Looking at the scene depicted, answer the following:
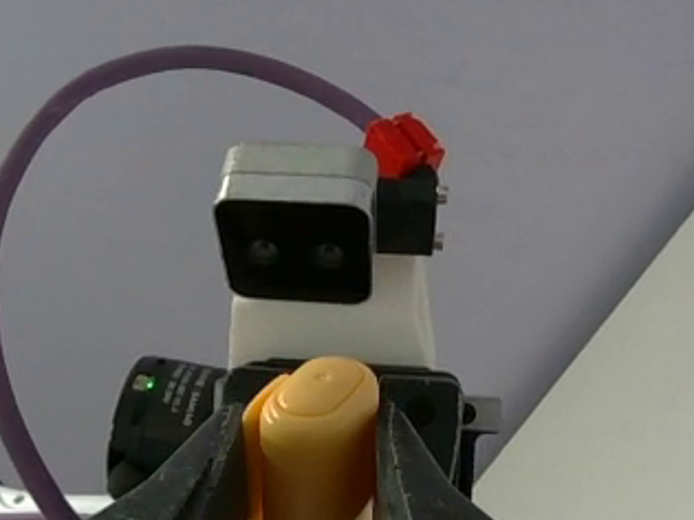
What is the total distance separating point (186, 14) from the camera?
27.97 inches

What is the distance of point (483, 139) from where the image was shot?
0.774 meters

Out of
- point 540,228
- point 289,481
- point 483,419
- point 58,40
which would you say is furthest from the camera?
point 540,228

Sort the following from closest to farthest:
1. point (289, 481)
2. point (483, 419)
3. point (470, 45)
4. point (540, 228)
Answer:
point (289, 481)
point (483, 419)
point (470, 45)
point (540, 228)

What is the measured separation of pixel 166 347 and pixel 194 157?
0.564 feet

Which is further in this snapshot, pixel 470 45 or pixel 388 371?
pixel 470 45

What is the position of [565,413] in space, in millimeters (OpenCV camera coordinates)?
(199, 140, 783)

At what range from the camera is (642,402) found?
702mm

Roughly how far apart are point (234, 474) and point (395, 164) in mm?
139

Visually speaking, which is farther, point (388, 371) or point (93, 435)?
point (93, 435)

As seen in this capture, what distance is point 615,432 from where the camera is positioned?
0.707 meters

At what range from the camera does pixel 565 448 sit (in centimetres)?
75.4

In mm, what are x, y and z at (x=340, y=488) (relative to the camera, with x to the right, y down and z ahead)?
(-1, 35, 132)

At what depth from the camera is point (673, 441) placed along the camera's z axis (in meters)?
0.645

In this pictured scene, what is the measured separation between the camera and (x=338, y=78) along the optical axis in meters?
0.742

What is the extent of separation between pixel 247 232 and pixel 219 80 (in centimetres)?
52.1

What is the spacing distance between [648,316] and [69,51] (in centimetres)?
53.7

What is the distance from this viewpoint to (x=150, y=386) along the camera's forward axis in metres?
0.321

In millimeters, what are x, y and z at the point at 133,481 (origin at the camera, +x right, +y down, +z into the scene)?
(-78, 81, 312)

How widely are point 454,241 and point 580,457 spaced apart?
220 mm

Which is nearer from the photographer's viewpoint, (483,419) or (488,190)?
(483,419)

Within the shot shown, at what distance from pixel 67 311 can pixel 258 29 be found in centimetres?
29.3

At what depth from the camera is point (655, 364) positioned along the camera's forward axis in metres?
0.715
